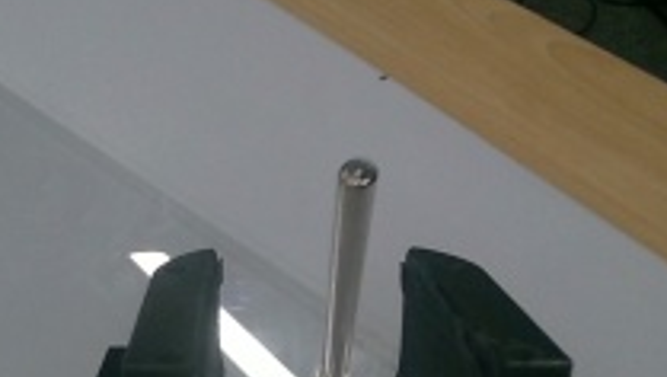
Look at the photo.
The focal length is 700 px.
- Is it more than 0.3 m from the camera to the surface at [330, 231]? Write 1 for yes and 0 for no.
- 0
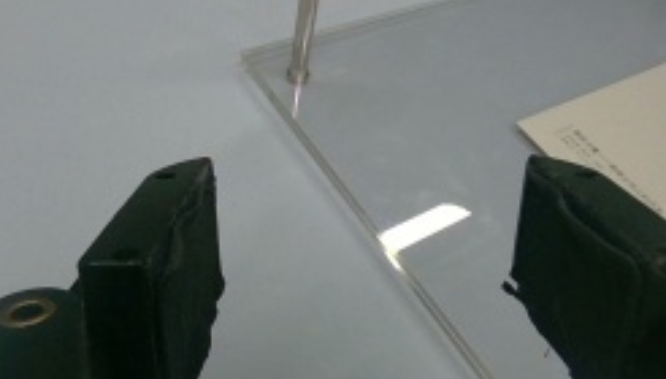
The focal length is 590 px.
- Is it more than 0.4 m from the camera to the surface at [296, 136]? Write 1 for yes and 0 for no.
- 0
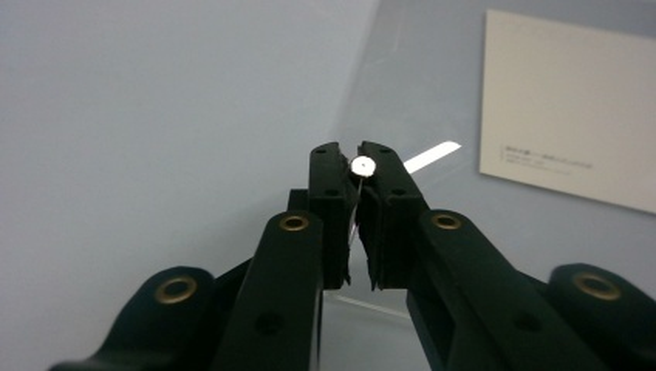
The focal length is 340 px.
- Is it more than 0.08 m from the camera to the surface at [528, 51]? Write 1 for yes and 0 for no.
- 1
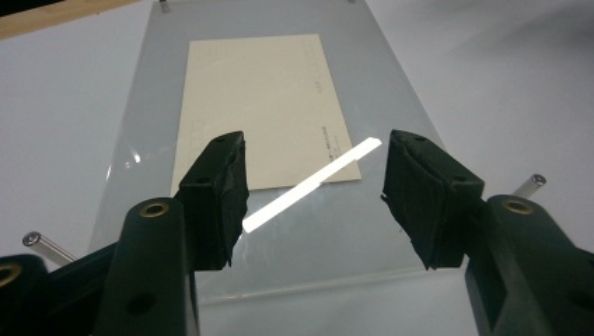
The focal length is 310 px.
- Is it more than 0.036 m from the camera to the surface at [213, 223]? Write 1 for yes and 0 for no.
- 1
